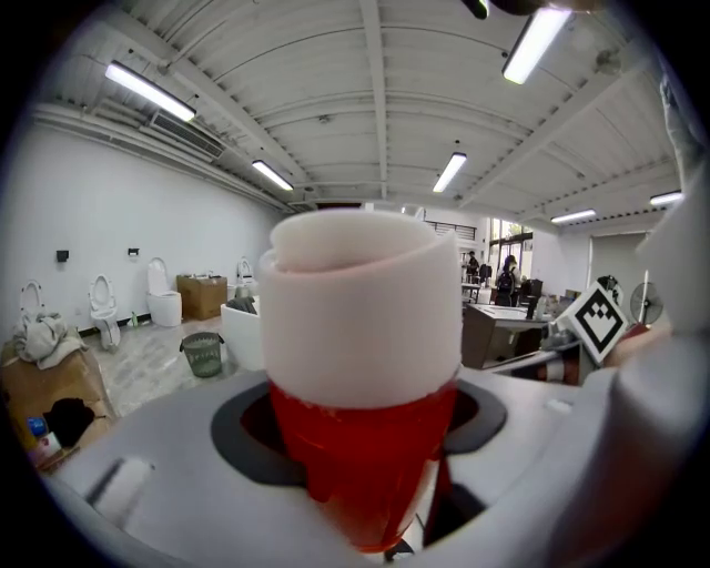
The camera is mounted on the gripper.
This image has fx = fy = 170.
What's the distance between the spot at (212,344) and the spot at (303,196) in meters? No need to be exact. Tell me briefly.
My estimate is 4.3 m.

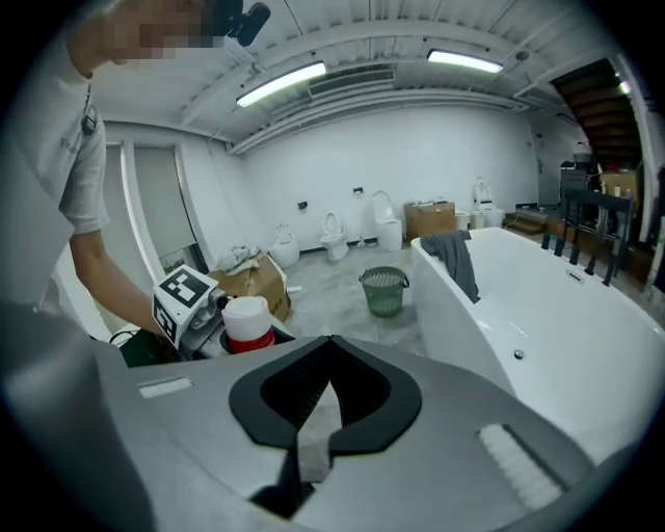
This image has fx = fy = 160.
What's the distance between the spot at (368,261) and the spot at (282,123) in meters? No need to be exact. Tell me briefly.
My estimate is 2.7 m.

